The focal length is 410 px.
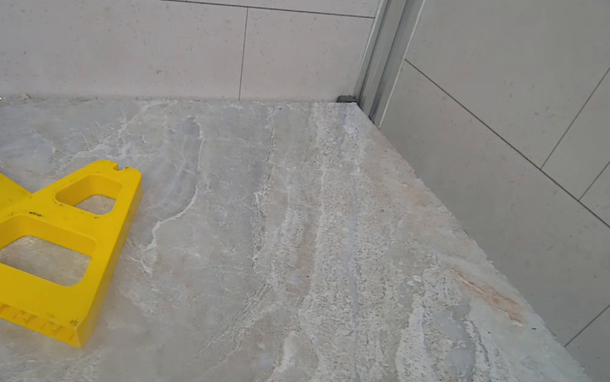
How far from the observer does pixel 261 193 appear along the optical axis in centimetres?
31.7

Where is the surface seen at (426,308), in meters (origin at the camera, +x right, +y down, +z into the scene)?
(0.075, 0.069, 0.256)

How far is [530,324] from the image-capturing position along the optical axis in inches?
10.35

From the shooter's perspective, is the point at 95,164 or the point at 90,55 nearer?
the point at 95,164

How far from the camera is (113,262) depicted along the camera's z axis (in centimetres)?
22.4

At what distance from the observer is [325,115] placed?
1.445 feet

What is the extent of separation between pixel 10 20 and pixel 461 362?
42.8 cm

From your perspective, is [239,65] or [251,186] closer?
[251,186]

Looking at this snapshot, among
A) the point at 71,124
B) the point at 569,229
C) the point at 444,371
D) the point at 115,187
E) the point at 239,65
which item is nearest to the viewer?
the point at 444,371

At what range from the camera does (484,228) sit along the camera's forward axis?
37.6 cm

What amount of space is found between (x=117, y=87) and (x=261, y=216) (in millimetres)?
229

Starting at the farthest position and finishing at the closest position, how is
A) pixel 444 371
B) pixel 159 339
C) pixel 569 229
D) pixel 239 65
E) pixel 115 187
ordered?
1. pixel 239 65
2. pixel 569 229
3. pixel 115 187
4. pixel 444 371
5. pixel 159 339

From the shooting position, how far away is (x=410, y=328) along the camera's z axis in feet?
0.788

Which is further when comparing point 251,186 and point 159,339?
point 251,186

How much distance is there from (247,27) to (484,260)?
311mm

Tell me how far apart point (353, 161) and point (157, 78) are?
219 mm

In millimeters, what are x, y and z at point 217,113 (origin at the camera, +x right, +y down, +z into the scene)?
(-86, -66, 398)

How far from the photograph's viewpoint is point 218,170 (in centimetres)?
32.9

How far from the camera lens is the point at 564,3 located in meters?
0.316

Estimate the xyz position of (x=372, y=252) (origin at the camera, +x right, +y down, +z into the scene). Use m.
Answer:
(0.046, 0.041, 0.287)

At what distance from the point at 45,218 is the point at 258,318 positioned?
0.137 m

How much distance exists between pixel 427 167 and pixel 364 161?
9.1cm

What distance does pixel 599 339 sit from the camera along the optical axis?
284 millimetres
